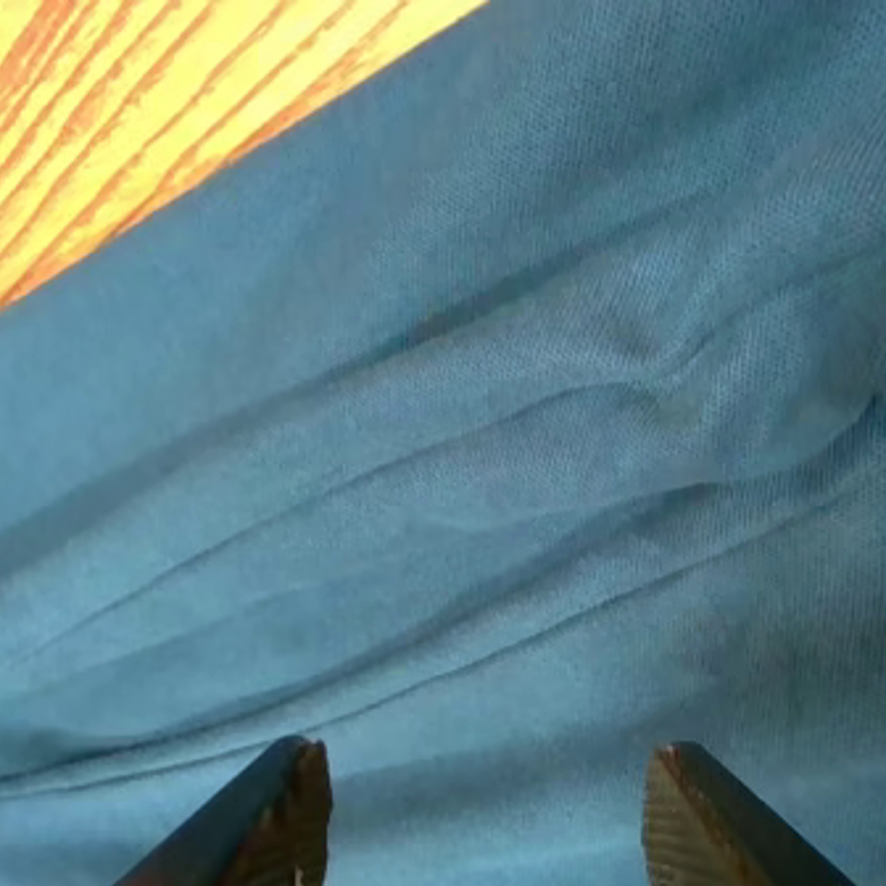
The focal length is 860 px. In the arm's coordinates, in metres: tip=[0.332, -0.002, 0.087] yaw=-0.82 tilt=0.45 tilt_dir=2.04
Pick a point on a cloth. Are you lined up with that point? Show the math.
Cloth: at (710, 391)
Going straight down, the gripper lands at: (662, 536)
Error right in the picture ≈ 0.008 m
Error up in the picture ≈ 0.031 m
Picture right, in the arm's axes = (cos(yaw), sin(yaw)) = (cos(-0.82), sin(-0.82)) = (0.682, -0.731)
Picture up, in the arm's axes = (-sin(yaw), cos(yaw)) = (0.731, 0.682)
Move = error right × picture right + error up × picture up = 0.008 × (0.682, -0.731) + 0.031 × (0.731, 0.682) = (0.028, 0.015) m
Target = tip + move = (0.332, -0.002) + (0.028, 0.015) = (0.360, 0.013) m
Distance to move = √(0.028² + 0.015²) = 0.032 m
Lined up (within 0.02 m)? 0.032 ≥ 0.02, so no
